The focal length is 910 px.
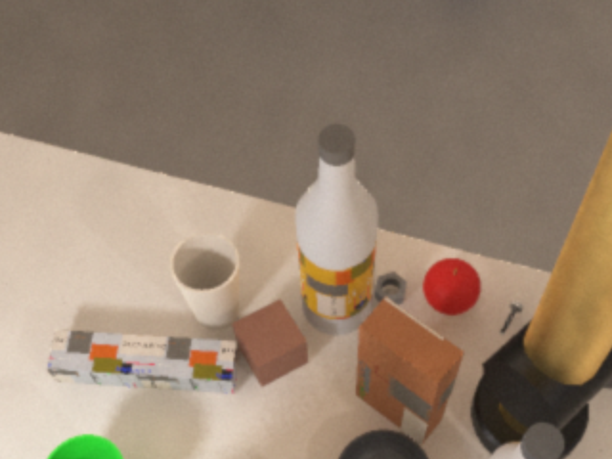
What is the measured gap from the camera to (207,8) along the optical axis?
2.29 meters

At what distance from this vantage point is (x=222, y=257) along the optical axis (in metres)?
0.95

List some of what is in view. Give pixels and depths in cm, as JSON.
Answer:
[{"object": "block", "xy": [270, 343], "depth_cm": 91.7}, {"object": "box", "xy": [144, 362], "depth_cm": 93.1}]

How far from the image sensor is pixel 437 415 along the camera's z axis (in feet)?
2.88

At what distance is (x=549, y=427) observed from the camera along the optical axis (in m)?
0.68

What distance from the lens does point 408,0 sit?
2.29 metres

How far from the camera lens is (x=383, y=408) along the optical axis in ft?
2.99

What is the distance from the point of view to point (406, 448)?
2.940 ft
